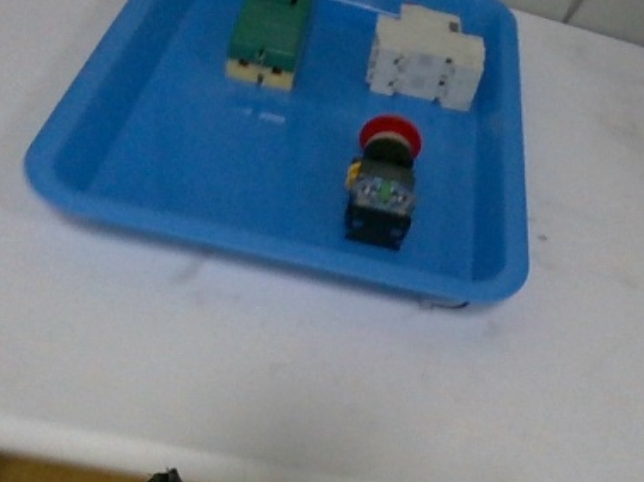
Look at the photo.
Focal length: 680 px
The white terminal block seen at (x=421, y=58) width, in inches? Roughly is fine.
3
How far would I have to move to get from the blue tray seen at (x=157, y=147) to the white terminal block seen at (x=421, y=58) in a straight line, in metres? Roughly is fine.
0.18
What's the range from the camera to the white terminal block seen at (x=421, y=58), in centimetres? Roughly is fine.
45
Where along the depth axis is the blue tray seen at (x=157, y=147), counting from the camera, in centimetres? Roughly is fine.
39
